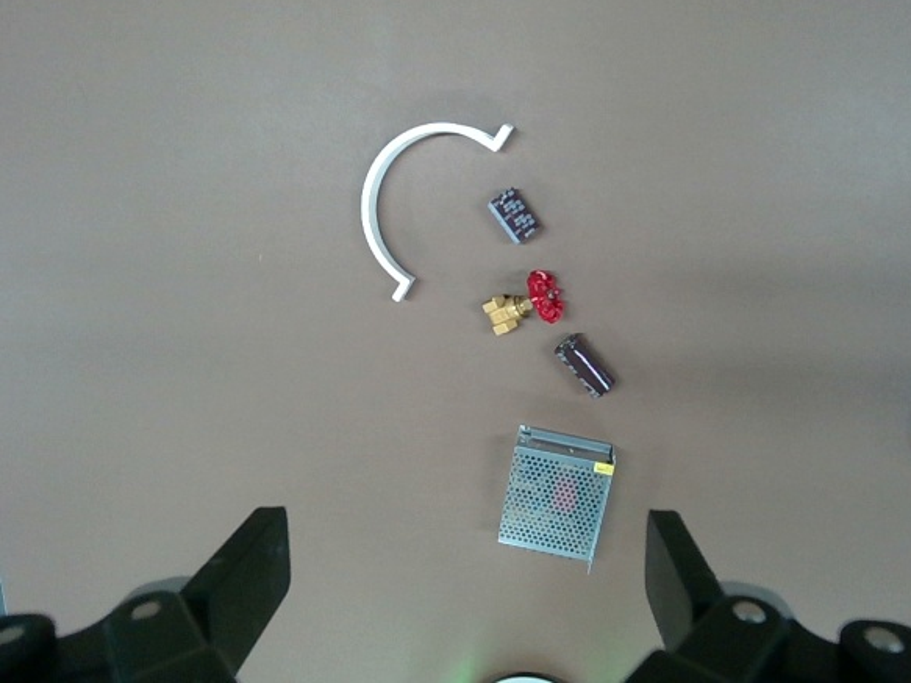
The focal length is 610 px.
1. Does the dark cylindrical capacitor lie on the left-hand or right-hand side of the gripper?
right
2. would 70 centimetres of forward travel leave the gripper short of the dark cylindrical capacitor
nope
